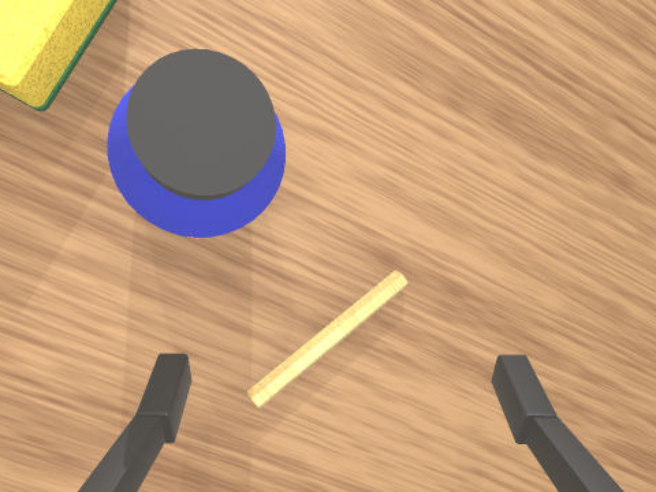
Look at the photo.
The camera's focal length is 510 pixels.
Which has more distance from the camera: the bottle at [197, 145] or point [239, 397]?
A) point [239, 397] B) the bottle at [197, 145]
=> A
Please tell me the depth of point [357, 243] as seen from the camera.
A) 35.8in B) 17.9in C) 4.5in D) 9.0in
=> D
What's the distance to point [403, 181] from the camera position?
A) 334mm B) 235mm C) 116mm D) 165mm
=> B
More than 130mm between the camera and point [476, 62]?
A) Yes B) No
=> A
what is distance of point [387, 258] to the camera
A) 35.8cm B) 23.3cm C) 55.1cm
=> B
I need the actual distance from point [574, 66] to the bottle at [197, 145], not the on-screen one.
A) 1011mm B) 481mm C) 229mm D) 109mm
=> C
